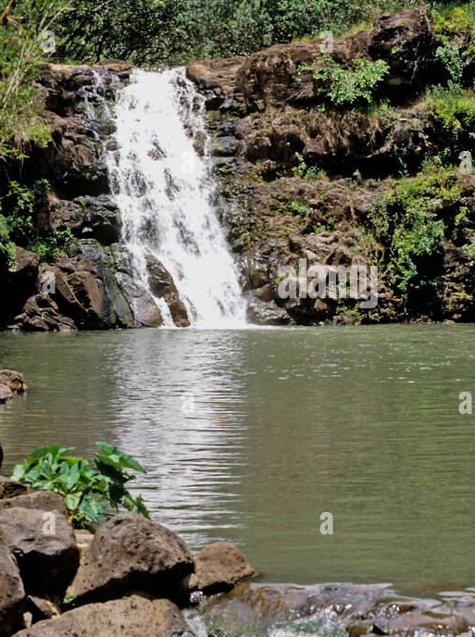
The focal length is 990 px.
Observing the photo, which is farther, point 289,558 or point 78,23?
point 78,23

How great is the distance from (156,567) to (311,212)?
26.5 meters

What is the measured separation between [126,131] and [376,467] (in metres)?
23.6

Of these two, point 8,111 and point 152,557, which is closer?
point 152,557

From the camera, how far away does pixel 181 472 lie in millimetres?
10474

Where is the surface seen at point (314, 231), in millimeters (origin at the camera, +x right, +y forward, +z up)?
(2502, 32212, 2810)

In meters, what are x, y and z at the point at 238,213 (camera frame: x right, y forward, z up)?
(0.05, 32.25, 3.39)

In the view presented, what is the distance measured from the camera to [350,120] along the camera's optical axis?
33.3 metres

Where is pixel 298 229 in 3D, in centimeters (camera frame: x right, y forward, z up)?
(198, 3204, 288)

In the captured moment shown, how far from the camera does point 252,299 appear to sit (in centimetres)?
3079

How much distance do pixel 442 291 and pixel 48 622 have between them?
25.7 meters

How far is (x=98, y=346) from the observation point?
23684 mm

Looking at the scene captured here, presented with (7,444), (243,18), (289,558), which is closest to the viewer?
(289,558)

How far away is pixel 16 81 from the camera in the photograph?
7.83 meters

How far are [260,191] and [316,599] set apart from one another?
26.9m

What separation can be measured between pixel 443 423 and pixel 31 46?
293 inches

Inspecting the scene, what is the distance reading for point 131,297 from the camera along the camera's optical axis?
29.6m

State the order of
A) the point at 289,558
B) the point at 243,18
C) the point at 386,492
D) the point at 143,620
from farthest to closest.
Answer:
1. the point at 243,18
2. the point at 386,492
3. the point at 289,558
4. the point at 143,620

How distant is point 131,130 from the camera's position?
32399 mm

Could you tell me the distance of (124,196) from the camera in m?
31.3

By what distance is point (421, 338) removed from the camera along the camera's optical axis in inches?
983

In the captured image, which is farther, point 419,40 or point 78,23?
point 78,23

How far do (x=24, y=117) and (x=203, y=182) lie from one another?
22.8 metres
